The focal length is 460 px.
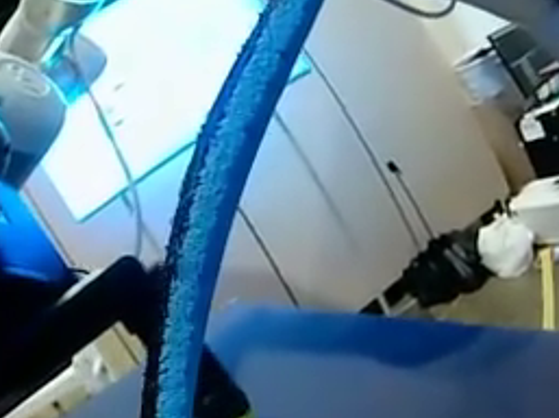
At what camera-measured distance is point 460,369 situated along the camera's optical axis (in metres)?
0.337

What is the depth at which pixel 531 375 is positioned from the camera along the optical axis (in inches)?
10.89

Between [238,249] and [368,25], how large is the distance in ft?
4.935

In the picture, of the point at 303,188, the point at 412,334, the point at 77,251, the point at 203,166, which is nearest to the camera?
the point at 203,166

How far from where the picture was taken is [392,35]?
2.540 metres

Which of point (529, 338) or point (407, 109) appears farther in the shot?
point (407, 109)

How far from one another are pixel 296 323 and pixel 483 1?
49.7 centimetres

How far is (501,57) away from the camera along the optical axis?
2153 mm

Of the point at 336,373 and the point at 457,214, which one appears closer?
the point at 336,373

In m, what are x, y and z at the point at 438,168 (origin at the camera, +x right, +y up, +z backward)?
(0.924, 0.256, -2.559)

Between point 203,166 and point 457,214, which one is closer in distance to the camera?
point 203,166

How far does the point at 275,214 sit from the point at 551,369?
6.459 ft

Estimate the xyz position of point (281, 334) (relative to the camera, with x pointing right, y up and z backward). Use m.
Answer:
(0.006, -0.175, -0.636)

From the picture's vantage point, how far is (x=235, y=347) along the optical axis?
2.247 ft

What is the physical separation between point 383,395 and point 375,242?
2101 millimetres

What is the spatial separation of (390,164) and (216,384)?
95.03 inches

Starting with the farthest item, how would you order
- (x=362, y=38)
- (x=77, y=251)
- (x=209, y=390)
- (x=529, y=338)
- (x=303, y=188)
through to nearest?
(x=362, y=38)
(x=303, y=188)
(x=77, y=251)
(x=529, y=338)
(x=209, y=390)

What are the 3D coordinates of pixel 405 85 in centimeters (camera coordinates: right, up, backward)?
(74.5, 71.8, -253.8)

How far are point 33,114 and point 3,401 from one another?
0.685 feet

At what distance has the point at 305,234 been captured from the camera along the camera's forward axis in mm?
2265

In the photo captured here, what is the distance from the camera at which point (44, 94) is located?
300mm

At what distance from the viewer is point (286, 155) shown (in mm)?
2259

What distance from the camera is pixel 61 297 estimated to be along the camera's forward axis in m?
0.156
